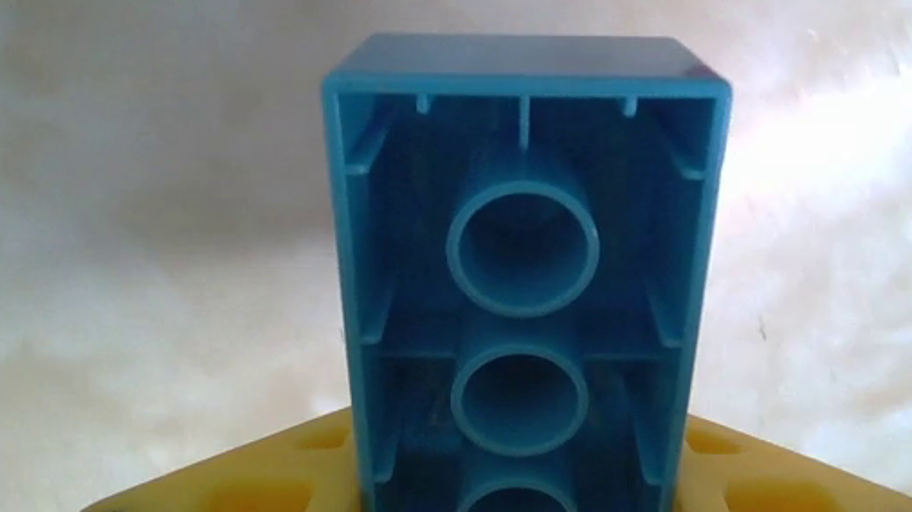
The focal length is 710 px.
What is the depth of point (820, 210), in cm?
13.2
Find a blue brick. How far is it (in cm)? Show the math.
Position in the image: (527, 179)
Opposite edges: (346, 323), (698, 323)
Size in the image = 698 - 346 = 352 px
Real size ≈ 3.1 cm
Distance = focal length × real size / size in the image = 710 × 3.1 / 352 = 6.3 cm
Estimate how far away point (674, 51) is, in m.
0.068
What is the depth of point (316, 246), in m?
0.121
